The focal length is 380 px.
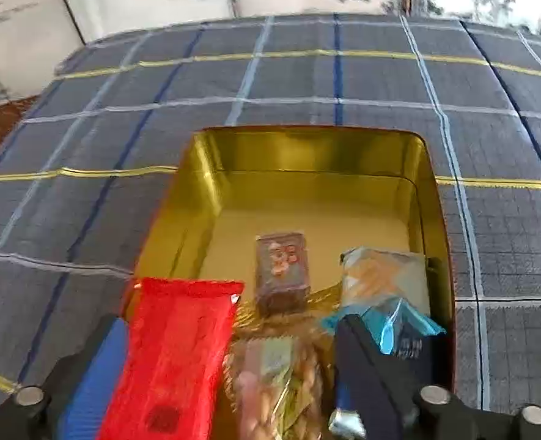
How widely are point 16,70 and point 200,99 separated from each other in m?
1.183

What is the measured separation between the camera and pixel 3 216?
12.79 inches

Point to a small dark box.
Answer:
[280,265]

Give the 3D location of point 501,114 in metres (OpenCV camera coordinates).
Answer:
(0.250, -0.111, 0.337)

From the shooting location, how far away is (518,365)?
0.621 ft

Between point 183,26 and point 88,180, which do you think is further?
point 183,26

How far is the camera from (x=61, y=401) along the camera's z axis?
6.5 centimetres

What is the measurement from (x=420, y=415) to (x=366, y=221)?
21.3 cm

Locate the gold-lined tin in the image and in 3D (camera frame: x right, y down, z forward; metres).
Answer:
(312, 168), at (0.034, -0.041, 0.300)

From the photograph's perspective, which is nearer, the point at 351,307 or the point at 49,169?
the point at 351,307

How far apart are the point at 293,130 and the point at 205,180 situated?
84 millimetres

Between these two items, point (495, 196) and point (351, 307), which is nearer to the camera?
point (351, 307)

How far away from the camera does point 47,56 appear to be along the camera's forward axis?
3.444 ft

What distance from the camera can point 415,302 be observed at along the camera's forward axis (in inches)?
7.85

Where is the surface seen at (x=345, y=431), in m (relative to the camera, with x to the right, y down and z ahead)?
(0.036, 0.095, 0.150)

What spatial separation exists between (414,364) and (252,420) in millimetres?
84

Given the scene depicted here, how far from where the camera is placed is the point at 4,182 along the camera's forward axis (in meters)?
0.363

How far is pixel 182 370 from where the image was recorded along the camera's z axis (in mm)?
164

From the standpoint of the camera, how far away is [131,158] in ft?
1.151

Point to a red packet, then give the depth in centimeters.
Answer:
[170, 376], 16.2 centimeters
